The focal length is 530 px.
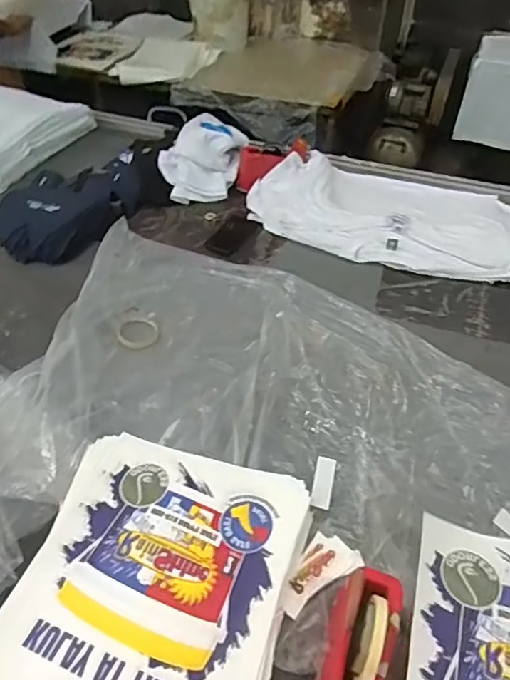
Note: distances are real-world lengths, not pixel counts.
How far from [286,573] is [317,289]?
62.8cm

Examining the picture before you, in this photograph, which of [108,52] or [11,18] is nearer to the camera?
[11,18]

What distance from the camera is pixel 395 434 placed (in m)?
0.91

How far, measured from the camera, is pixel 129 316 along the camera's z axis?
110.8cm

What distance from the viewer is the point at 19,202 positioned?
1.28 metres

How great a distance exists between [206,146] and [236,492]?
1.08 m

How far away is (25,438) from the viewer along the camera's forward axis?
0.88 meters

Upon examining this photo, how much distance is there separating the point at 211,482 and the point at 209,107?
2.03 metres

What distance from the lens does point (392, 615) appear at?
61.4cm

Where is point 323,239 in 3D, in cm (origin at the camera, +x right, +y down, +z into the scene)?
(17.3, -25.2, 133.7)

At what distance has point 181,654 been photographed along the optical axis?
0.65 meters

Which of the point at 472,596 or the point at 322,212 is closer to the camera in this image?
the point at 472,596

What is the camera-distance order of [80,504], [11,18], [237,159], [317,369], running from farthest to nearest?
[11,18], [237,159], [317,369], [80,504]

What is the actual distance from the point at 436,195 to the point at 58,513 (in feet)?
4.11

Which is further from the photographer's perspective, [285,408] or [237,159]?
[237,159]

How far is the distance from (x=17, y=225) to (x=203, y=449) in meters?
0.76

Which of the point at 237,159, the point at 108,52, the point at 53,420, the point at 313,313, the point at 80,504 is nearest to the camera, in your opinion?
the point at 80,504

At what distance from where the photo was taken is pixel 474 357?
1066 millimetres

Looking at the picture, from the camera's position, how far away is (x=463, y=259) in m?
1.29

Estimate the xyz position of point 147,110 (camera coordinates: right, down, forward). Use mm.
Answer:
(-526, -1119, 2583)

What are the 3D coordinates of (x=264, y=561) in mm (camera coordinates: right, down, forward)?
(13, 306, 733)

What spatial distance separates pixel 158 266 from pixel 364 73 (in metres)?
1.97

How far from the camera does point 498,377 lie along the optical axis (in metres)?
1.05
